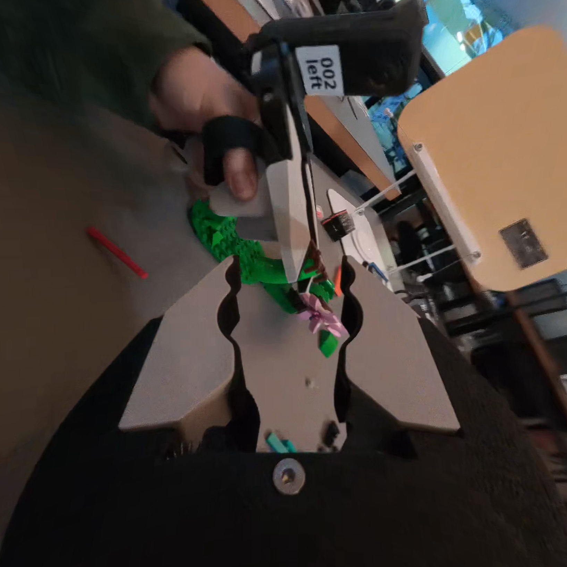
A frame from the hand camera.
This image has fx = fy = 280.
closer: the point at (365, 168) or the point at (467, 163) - The point at (467, 163).
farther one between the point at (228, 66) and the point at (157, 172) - The point at (228, 66).
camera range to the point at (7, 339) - 14 centimeters.
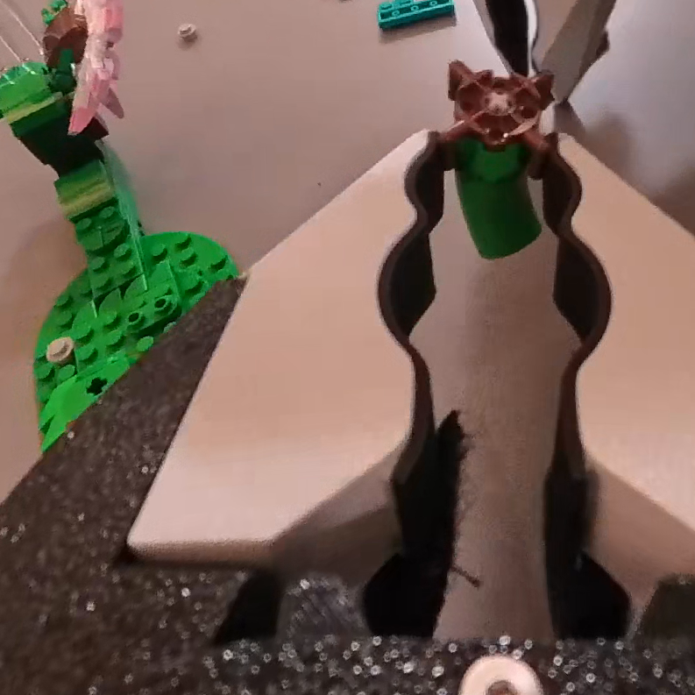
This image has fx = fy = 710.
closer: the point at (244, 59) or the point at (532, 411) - The point at (532, 411).
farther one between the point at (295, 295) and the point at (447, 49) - The point at (447, 49).
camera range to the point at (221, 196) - 26 centimeters.
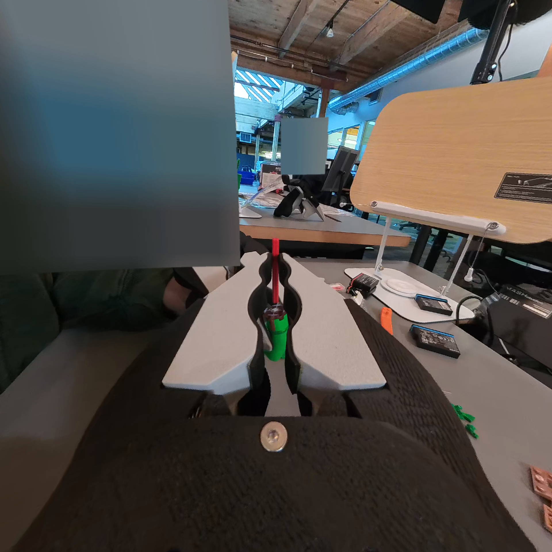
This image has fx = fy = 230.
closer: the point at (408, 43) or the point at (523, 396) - The point at (523, 396).
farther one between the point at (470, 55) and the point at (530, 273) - The point at (470, 55).
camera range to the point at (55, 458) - 16 centimeters.
